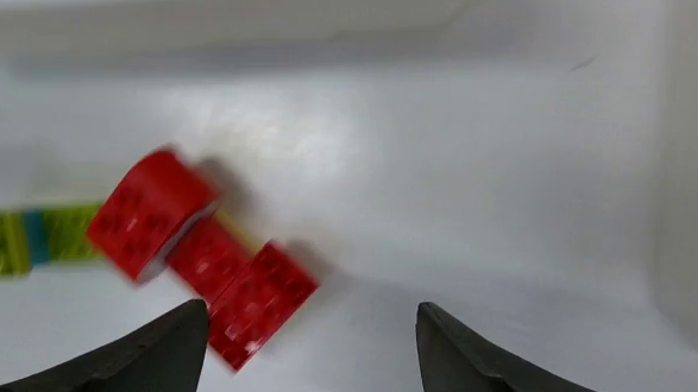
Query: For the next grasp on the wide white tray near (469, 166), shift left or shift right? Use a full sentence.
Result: The lateral correction needed for the wide white tray near (469, 166) is to the right.
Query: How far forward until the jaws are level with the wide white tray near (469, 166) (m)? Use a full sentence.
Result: The remaining forward travel before the fingers are even with the wide white tray near (469, 166) is 0.091 meters.
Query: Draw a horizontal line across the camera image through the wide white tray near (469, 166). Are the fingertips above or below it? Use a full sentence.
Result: The fingertips appear below the wide white tray near (469, 166) in the camera image.
